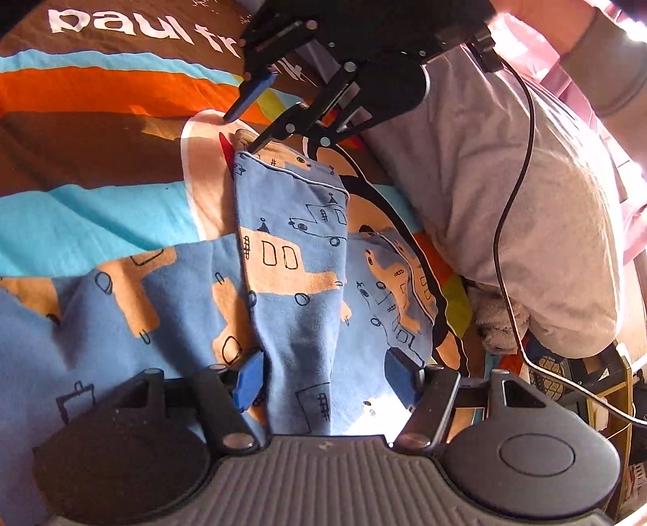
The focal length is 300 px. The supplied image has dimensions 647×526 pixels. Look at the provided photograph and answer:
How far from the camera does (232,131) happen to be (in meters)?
0.217

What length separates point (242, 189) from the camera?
19.0 cm

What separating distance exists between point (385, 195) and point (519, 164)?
192 mm

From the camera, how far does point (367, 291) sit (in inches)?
10.08

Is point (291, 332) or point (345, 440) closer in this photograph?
point (345, 440)

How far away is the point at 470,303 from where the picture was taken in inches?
19.30

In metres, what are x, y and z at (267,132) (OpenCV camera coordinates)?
(-0.044, -0.109, 0.199)

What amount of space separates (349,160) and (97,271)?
0.336 metres

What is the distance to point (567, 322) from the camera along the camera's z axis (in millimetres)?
328

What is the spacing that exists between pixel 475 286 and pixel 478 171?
0.243 metres

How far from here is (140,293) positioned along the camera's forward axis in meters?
0.110

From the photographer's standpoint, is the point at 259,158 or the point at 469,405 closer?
the point at 469,405

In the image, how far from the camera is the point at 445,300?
1.295 feet

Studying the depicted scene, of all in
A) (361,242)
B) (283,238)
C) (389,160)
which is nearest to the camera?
(283,238)

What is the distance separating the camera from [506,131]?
288mm

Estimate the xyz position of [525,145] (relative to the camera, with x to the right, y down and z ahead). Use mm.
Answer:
(245, -166, 282)

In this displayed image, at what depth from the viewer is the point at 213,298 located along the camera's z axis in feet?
0.464

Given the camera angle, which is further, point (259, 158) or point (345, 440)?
point (259, 158)

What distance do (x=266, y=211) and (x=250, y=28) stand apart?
140 mm

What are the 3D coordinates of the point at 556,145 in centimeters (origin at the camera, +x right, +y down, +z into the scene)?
(29.8, -17.6, 27.4)

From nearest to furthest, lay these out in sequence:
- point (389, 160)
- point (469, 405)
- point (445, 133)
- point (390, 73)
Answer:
point (469, 405), point (390, 73), point (445, 133), point (389, 160)

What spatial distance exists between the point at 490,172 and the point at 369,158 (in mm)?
185

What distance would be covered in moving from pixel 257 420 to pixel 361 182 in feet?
1.031
